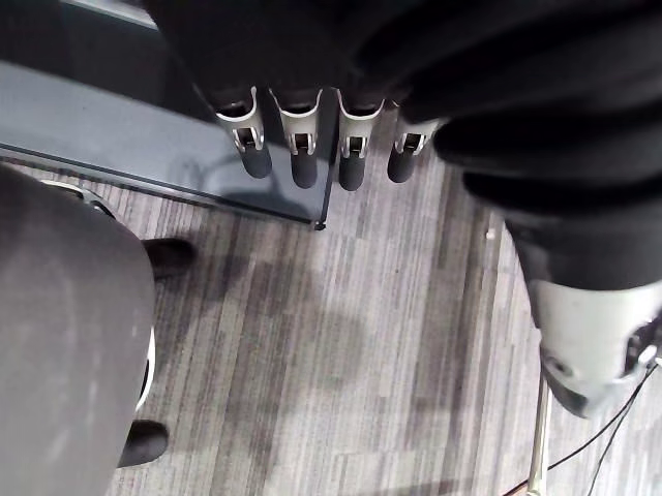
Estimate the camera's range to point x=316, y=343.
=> roughly 24.1 in
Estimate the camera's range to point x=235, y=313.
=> roughly 22.0 in
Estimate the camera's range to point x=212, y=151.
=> roughly 17.0 in
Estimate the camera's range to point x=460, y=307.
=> roughly 29.5 in
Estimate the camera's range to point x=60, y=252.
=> roughly 6.0 in
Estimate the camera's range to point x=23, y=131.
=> roughly 14.0 in
